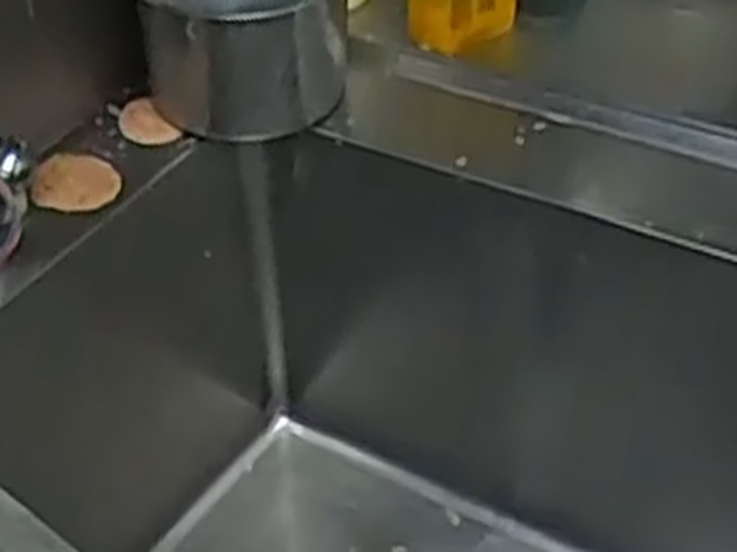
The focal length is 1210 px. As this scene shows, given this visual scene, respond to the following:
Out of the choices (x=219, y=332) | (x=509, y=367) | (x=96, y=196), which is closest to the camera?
(x=96, y=196)

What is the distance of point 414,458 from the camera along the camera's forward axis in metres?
1.11

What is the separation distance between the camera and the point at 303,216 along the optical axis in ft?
3.36

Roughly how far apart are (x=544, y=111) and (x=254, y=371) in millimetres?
384

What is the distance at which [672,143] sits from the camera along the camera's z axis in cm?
91.4

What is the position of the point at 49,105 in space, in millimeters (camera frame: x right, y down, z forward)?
(-251, -135, 946)

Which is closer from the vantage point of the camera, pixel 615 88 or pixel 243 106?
pixel 243 106

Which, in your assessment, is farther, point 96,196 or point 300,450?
point 300,450

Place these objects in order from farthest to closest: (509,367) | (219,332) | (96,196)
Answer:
(219,332)
(509,367)
(96,196)

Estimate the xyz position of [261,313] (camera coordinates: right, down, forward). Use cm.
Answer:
(-9.8, 3.5, 111.1)

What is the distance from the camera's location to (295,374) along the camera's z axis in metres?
1.12

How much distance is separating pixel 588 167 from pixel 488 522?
339 mm

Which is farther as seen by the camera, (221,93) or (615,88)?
(615,88)

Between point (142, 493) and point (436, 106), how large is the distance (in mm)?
522

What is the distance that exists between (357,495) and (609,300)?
1.080ft

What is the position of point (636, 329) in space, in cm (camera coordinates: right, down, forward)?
(19.8, 4.1, 92.6)

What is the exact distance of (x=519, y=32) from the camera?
1.06 meters

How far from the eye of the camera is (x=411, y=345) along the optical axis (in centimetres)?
104.3

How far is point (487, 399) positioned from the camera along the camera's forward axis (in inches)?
40.94

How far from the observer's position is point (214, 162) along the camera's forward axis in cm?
97.7

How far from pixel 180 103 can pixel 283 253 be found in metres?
0.17

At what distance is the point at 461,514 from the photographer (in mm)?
1084

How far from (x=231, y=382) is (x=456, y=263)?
31.9 centimetres
